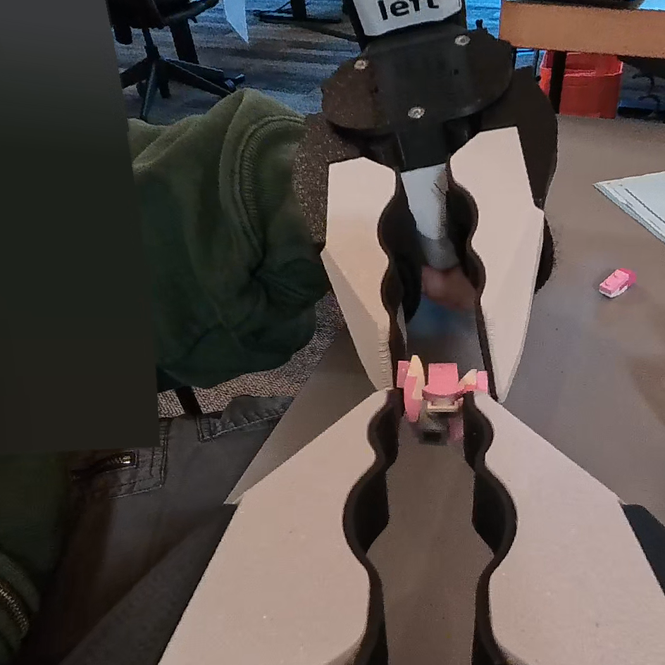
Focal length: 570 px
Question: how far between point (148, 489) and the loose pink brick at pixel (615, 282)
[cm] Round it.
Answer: 29

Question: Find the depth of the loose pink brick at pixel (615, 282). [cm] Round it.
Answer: 30

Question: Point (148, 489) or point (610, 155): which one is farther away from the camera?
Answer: point (610, 155)

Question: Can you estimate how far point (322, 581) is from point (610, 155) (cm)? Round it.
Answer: 47

